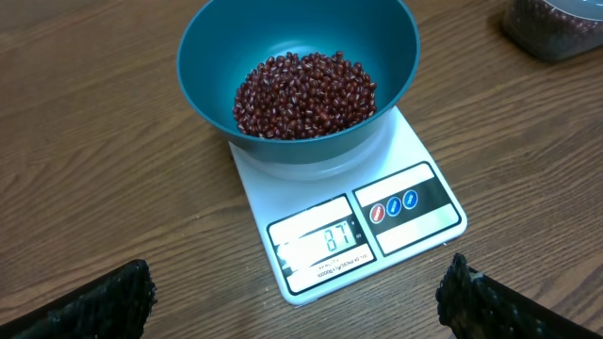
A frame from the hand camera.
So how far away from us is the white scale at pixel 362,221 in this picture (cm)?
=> 23.4
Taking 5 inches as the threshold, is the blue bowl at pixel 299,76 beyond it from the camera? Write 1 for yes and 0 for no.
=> 1
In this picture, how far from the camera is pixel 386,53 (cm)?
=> 24.4
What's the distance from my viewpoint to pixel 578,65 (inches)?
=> 12.0
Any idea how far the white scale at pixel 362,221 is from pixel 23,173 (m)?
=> 0.334
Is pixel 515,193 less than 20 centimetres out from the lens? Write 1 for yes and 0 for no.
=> 0
